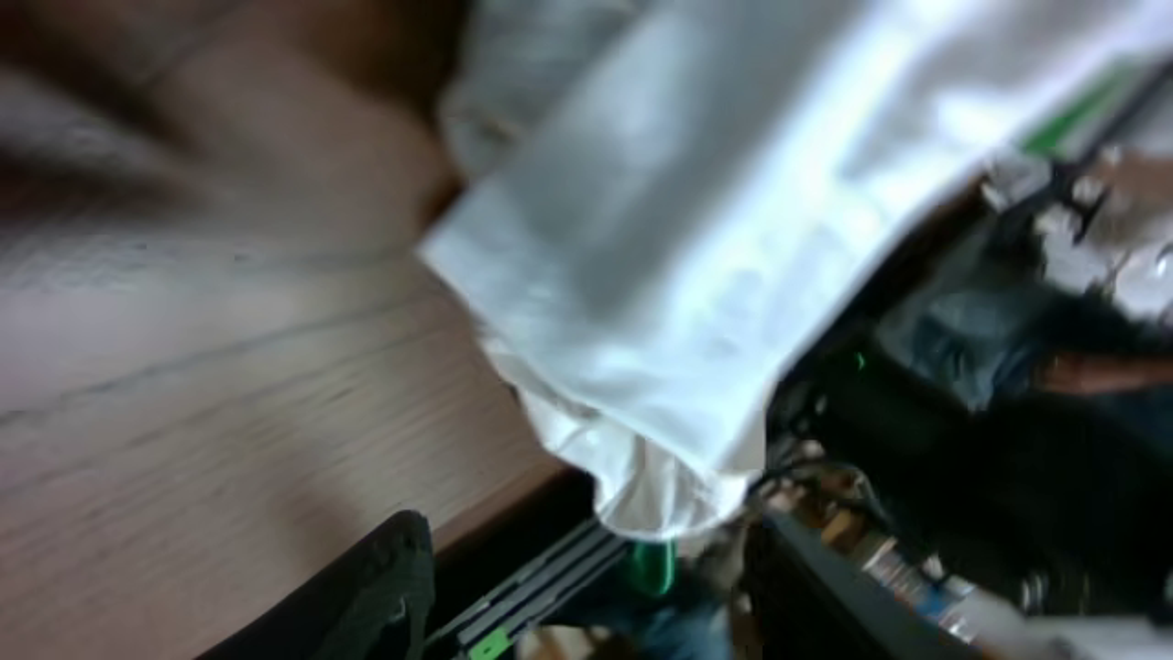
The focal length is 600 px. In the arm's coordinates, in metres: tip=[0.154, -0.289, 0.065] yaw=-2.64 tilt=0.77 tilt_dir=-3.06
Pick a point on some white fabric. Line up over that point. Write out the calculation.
White fabric: at (657, 250)
Going straight down, the gripper lands at: (371, 309)
Gap right in the image ≈ 0.039 m
Gap up in the image ≈ 0.027 m
Image right, in the arm's axes = (cos(yaw), sin(yaw)) = (cos(-2.64), sin(-2.64)) = (-0.877, -0.481)
Image up, in the arm's axes = (-sin(yaw), cos(yaw)) = (0.481, -0.877)
Move = gap right * image right + gap up * image up = 0.039 * (-0.877, -0.481) + 0.027 * (0.481, -0.877) = (-0.021, -0.042) m
New position = tip + move = (0.154, -0.289) + (-0.021, -0.042) = (0.133, -0.331) m
Distance to move = sqrt((-0.021)^2 + (-0.042)^2) = 0.047 m
Already lined up (within 0.02 m)? 0.047 >= 0.02, so no
